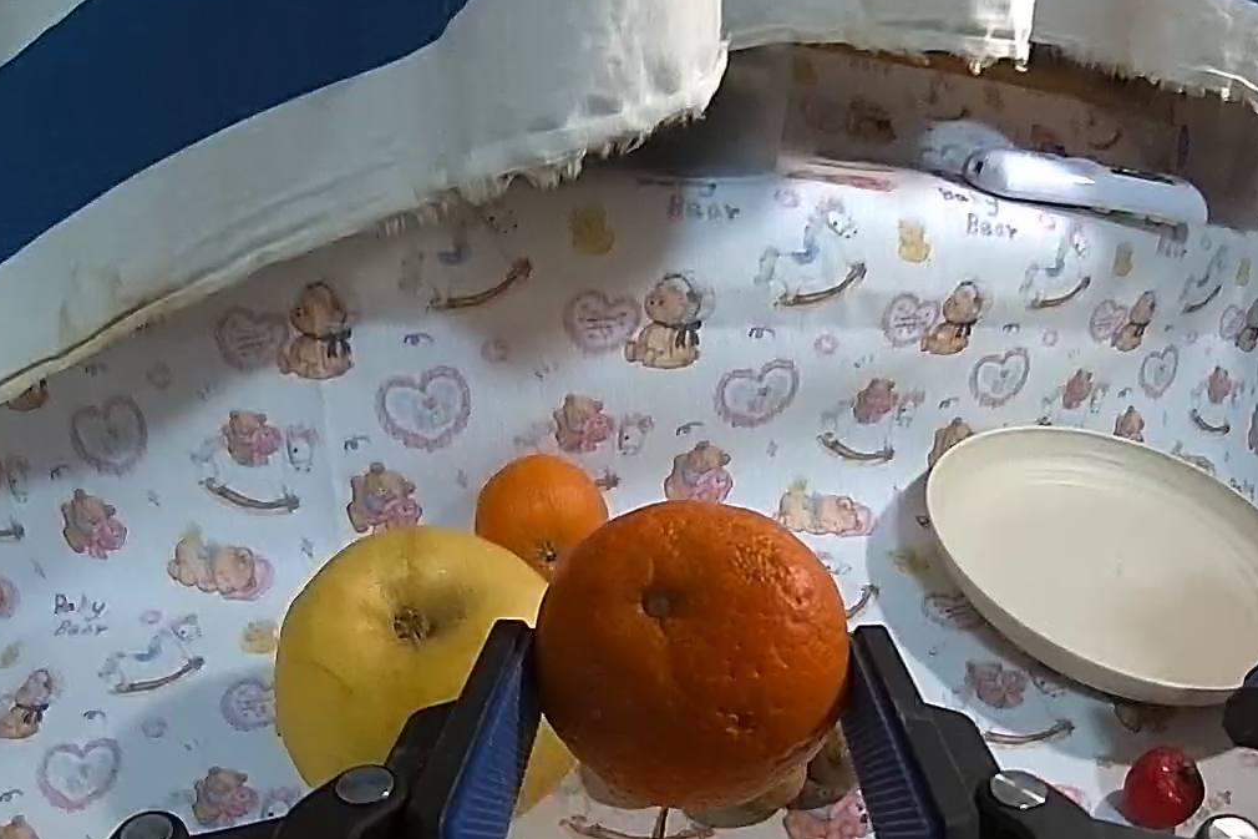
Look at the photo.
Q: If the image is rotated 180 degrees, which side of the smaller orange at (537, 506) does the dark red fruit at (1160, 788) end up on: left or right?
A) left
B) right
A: A) left
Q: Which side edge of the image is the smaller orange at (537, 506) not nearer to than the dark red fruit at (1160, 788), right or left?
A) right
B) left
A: A) right
